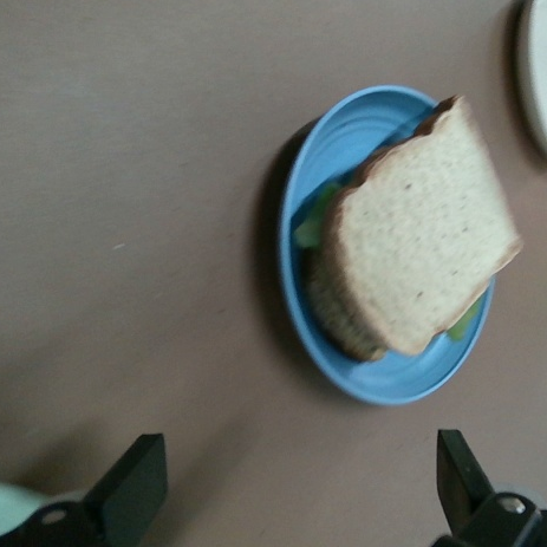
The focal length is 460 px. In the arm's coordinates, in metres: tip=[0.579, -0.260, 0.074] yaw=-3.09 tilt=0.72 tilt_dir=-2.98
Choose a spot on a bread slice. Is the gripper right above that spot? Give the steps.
Bread slice: at (417, 236)
Going straight down, the gripper lands at: (199, 392)
Gap right in the image ≈ 0.109 m
Gap up in the image ≈ 0.077 m
Image right, in the arm's axes = (cos(yaw), sin(yaw)) = (cos(-3.09), sin(-3.09)) = (-0.999, -0.052)
Image up, in the arm's axes = (-sin(yaw), cos(yaw)) = (0.052, -0.999)
Move = gap right * image right + gap up * image up = 0.109 * (-0.999, -0.052) + 0.077 * (0.052, -0.999) = (-0.105, -0.083) m
New position = tip + move = (0.579, -0.260) + (-0.105, -0.083) = (0.474, -0.343) m
Length of the move = sqrt((-0.105)^2 + (-0.083)^2) = 0.134 m
Lined up (within 0.02 m)? 0.134 >= 0.02, so no
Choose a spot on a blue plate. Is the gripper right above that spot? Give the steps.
Blue plate: at (378, 116)
Going straight down, the gripper lands at: (199, 392)
Gap right in the image ≈ 0.121 m
Gap up in the image ≈ 0.159 m
Image right, in the arm's axes = (cos(yaw), sin(yaw)) = (cos(-3.09), sin(-3.09)) = (-0.999, -0.052)
Image up, in the arm's axes = (-sin(yaw), cos(yaw)) = (0.052, -0.999)
Move = gap right * image right + gap up * image up = 0.121 * (-0.999, -0.052) + 0.159 * (0.052, -0.999) = (-0.113, -0.165) m
New position = tip + move = (0.579, -0.260) + (-0.113, -0.165) = (0.466, -0.425) m
Length of the move = sqrt((-0.113)^2 + (-0.165)^2) = 0.200 m
Lined up (within 0.02 m)? 0.200 >= 0.02, so no
